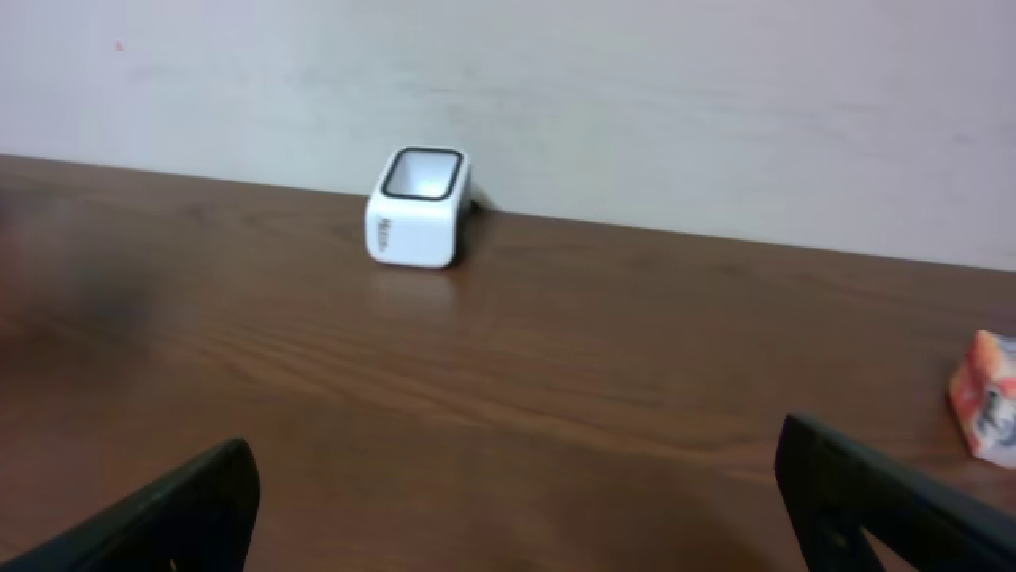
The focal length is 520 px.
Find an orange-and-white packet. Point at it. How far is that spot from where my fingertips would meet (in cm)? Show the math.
Where the fingertips would meet: pixel (502, 473), depth ≈ 9.5 cm
Orange-and-white packet: pixel (988, 398), depth ≈ 30.9 cm
Ahead = object depth - fingertip depth = 30.9 - 9.5 = 21.4 cm
Right of the fingertips ≈ 29.3 cm
Down from the fingertips ≈ 3.4 cm
Total distance = √(ahead² + right² + down²) = √(21.4² + 29.3² + 3.4²) = 36.4 cm
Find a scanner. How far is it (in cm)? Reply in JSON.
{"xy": [419, 207], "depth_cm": 47.6}
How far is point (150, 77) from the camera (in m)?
0.656
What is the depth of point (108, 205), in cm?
61.8
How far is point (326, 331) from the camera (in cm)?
41.2
